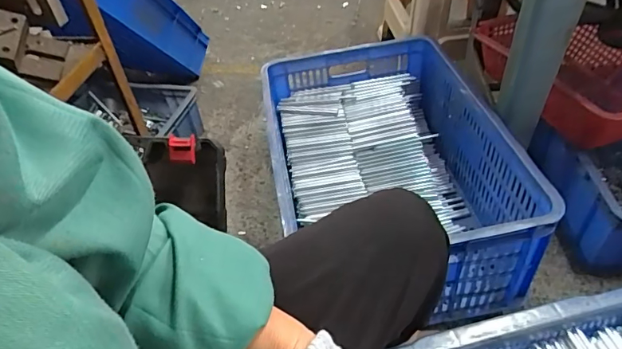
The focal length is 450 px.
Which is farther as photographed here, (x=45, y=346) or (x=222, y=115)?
(x=222, y=115)

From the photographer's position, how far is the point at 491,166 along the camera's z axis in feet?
2.905

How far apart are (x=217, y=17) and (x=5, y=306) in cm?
197.1

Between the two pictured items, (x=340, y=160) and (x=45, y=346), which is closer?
(x=45, y=346)

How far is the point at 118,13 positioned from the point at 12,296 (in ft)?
3.703

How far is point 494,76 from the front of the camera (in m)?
1.225

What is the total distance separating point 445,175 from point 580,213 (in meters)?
0.302

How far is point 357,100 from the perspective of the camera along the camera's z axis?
3.674ft

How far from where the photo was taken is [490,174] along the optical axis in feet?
2.930

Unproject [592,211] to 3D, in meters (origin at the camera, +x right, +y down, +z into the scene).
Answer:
(0.532, 0.070, 0.858)

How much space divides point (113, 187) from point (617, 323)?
47.7 centimetres

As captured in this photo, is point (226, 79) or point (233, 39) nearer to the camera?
point (226, 79)

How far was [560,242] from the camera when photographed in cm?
94.1

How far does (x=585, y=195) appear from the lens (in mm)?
865

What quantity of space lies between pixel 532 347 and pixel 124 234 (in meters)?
0.392

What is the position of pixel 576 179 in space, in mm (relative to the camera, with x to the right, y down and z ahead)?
(517, 10, 885)

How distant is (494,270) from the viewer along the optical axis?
747mm

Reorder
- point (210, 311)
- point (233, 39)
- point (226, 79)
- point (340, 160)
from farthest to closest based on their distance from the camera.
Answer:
point (233, 39)
point (226, 79)
point (340, 160)
point (210, 311)

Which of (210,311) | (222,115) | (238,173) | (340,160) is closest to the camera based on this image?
(210,311)

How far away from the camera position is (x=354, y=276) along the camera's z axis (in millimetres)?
361

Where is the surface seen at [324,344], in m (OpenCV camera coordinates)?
(0.009, 0.114, 0.306)

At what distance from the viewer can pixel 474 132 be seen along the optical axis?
3.109 feet

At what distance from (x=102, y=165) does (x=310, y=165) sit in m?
0.779
